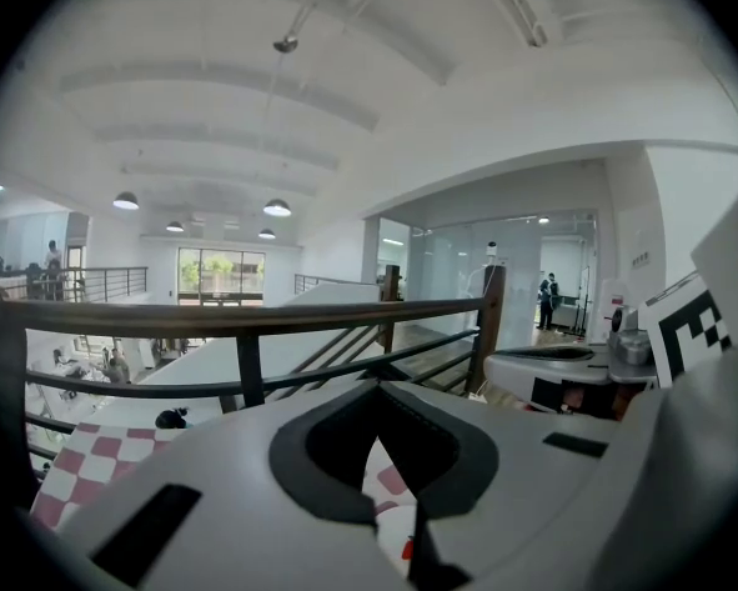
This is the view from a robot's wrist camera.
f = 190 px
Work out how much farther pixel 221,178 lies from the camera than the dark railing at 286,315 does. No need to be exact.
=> 3.0 m
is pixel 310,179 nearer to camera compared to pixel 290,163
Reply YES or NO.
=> NO
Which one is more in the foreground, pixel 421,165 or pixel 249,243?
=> pixel 421,165
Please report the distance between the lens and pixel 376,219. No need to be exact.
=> 3.5 m
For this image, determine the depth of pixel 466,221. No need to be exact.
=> 3.2 m
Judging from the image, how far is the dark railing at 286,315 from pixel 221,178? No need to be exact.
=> 5.4 m
